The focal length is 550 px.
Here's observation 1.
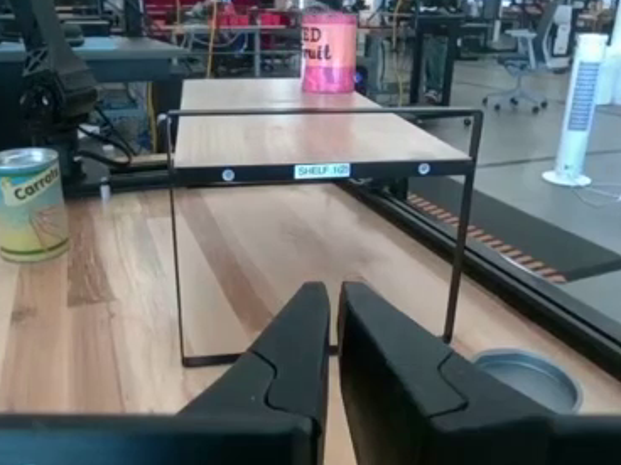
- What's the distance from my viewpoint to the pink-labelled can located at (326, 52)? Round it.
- About 22 inches from the camera.
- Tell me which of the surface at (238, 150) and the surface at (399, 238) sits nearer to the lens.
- It's the surface at (238, 150).
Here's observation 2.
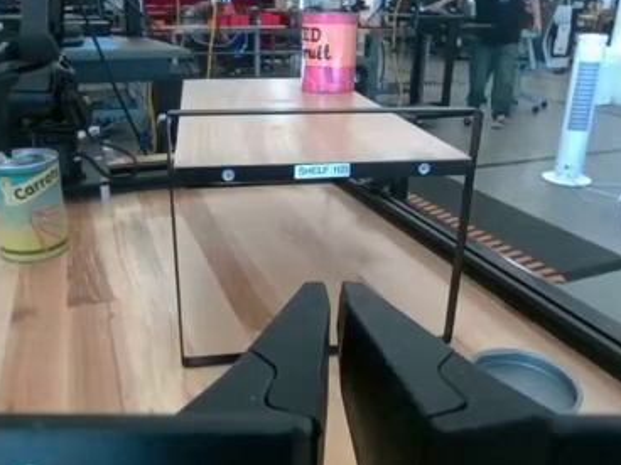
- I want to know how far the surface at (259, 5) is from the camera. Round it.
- Depth: 156 inches.
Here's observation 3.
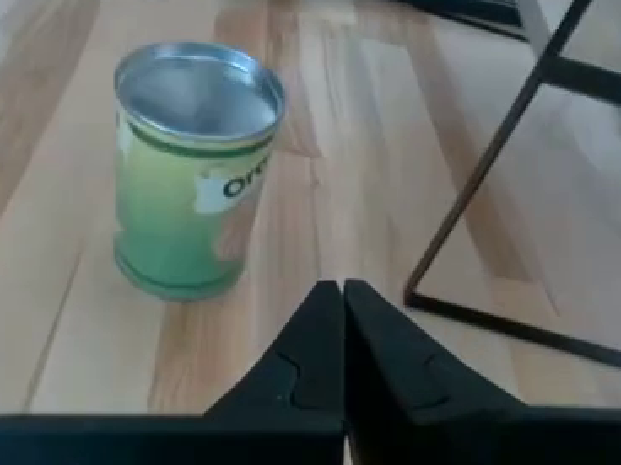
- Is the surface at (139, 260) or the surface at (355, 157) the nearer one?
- That's the surface at (139, 260).
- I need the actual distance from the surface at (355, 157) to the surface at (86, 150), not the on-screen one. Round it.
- Estimated: 7 inches.
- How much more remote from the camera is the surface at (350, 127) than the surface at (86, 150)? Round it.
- 3 inches.
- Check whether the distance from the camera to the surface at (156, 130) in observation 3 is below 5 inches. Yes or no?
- no
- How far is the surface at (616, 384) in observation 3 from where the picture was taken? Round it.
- 11 inches or so.
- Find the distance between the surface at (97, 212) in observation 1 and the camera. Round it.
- About 26 inches from the camera.
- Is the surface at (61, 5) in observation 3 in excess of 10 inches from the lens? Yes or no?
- yes
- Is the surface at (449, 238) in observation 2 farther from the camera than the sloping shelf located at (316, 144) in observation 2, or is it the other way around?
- The more distant is the surface at (449, 238) in observation 2.
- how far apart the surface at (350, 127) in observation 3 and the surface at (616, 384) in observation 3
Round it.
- I'd say 9 inches.
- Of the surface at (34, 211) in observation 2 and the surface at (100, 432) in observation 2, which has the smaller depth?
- the surface at (100, 432) in observation 2
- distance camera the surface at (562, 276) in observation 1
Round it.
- Around 86 inches.
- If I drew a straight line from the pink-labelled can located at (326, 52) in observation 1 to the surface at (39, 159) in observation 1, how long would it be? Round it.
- Estimated: 12 inches.
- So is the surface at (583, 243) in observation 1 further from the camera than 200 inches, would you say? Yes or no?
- no
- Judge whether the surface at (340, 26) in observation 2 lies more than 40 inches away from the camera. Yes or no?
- no
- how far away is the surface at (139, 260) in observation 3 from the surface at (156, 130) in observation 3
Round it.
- Around 3 inches.
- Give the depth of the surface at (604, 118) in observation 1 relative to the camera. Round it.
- 181 inches or so.
